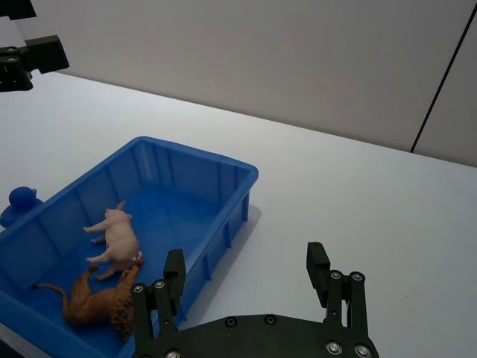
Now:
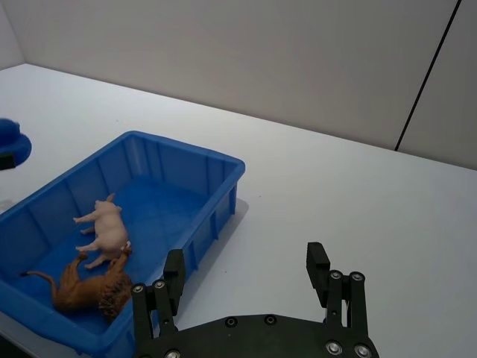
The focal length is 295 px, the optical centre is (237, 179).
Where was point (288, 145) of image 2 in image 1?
[300, 147]
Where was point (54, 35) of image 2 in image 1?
[62, 38]
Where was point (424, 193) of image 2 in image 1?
[443, 197]
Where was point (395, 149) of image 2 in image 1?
[410, 151]
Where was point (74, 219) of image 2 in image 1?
[85, 229]
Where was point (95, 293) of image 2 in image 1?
[107, 307]
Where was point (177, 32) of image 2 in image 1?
[184, 34]
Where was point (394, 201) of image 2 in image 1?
[412, 206]
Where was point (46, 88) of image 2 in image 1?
[54, 92]
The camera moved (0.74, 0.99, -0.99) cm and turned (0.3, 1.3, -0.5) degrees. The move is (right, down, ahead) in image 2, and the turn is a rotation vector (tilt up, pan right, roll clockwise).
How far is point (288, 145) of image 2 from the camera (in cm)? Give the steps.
Same point in image 1: (300, 147)
Lens distortion: small
Corrected for the turn = (300, 147) rotated by (-0.3, -1.3, 0.5) degrees = (293, 149)
Parallax in x = 293 - 288 = 5 px, too small to triangulate
Depth by eye ≈ 51.9 cm
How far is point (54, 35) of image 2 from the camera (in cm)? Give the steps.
Same point in image 1: (62, 38)
Lens distortion: small
Corrected for the turn = (62, 38) rotated by (-0.3, -1.3, 0.5) degrees = (55, 36)
Parallax in x = 55 - 54 = 1 px, too small to triangulate
Depth by eye ≈ 71.5 cm
